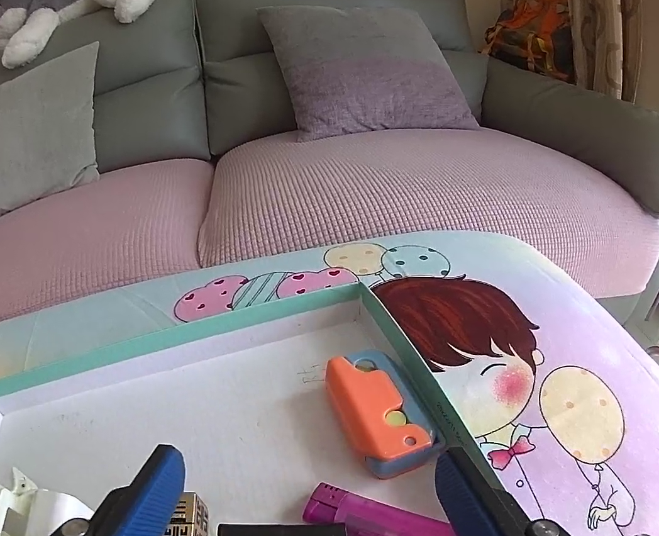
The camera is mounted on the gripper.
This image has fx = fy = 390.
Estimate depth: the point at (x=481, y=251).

13.3 in

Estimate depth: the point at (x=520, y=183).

20.4 in

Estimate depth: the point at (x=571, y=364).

8.2 in

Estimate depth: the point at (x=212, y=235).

18.3 in

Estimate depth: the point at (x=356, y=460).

6.8 in

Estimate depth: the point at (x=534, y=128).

31.3 in

